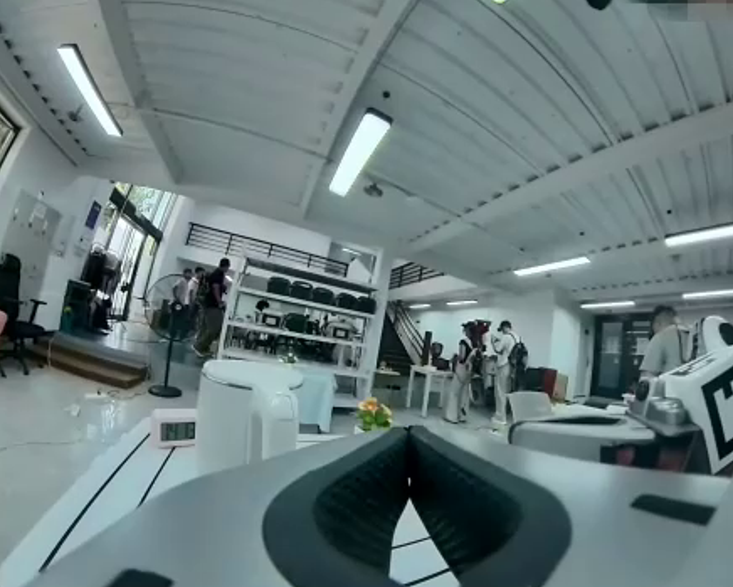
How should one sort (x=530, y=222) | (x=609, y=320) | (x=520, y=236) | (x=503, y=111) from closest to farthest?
(x=503, y=111) < (x=530, y=222) < (x=520, y=236) < (x=609, y=320)

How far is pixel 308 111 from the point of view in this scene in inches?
78.52

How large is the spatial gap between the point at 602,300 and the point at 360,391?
4.869 m

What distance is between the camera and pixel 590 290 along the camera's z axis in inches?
152.91

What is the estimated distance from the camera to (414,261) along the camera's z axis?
4354 millimetres

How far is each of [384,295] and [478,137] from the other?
262.3 cm

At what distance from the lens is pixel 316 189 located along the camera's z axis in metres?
3.273

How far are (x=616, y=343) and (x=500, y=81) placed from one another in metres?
5.357

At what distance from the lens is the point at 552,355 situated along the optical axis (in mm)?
3800

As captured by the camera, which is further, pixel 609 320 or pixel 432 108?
pixel 609 320

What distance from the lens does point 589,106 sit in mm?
1154

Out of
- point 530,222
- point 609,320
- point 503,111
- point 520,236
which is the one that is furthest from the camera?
point 609,320

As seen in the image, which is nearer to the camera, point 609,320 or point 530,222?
point 530,222

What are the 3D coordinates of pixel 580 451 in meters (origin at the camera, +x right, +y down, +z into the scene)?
(0.138, 0.104, 0.112)

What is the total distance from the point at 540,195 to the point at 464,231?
123.8cm

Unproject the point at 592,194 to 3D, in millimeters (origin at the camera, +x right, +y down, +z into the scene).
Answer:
(2321, -1107, 1954)

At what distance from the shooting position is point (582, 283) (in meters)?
3.908

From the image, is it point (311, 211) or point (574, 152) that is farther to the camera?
point (311, 211)

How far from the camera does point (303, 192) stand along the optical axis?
3421mm

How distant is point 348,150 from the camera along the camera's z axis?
1938 mm

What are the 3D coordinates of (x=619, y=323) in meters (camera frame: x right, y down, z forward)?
(5.122, 0.556, 3.632)

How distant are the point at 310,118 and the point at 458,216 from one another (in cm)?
209.6

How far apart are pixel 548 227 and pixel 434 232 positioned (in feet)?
5.427
